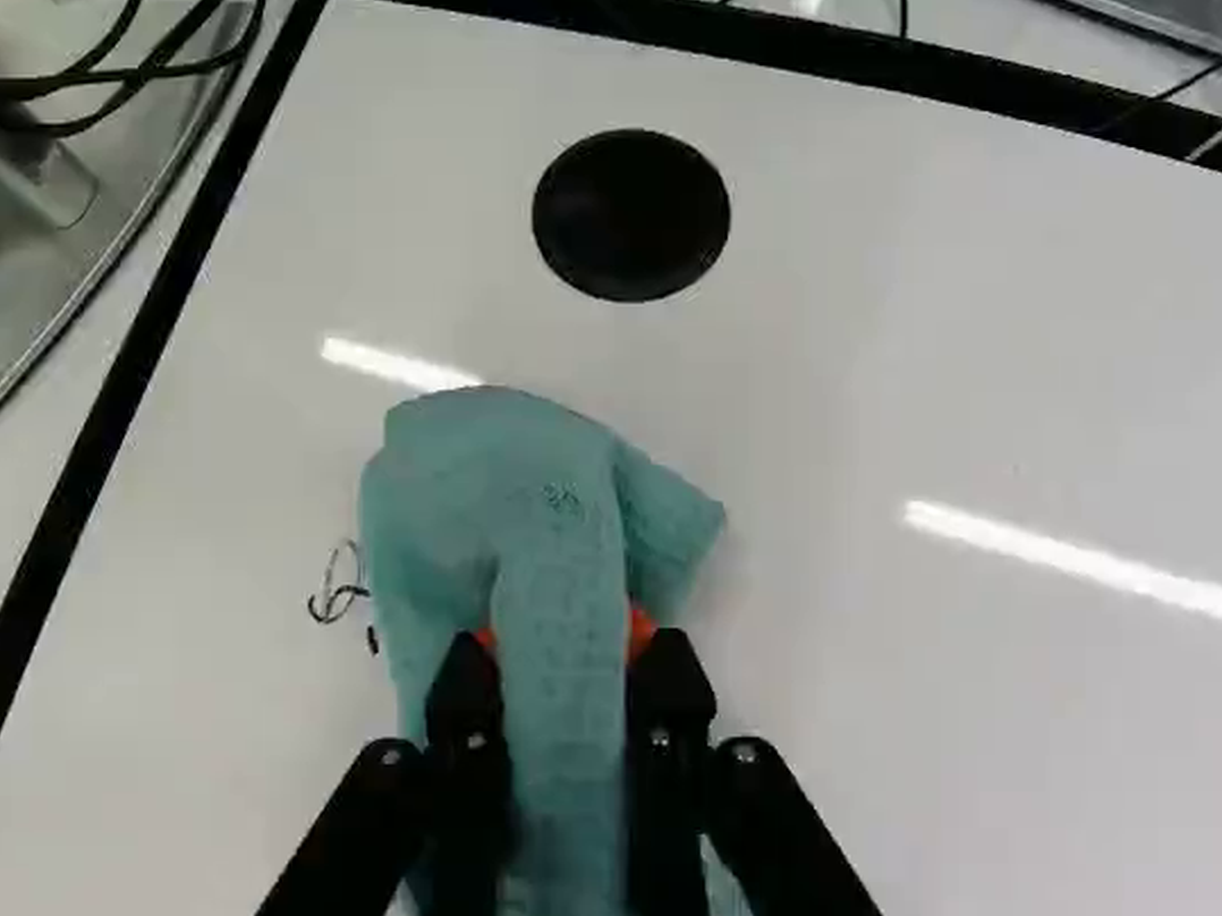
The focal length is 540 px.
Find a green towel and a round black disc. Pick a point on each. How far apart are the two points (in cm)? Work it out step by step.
Green towel: at (479, 552), depth ≈ 14.4 cm
Round black disc: at (629, 207), depth ≈ 24.7 cm
Gap in the image plane ≈ 16.1 cm
Depth gap = 24.7 - 14.4 = 10.3 cm
Distance = √(gap in the image plane² + depth gap²) = √(16.1² + 10.3²) = 19.1 cm
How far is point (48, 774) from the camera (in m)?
0.207
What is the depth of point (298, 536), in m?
0.224
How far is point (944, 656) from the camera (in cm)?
20.4
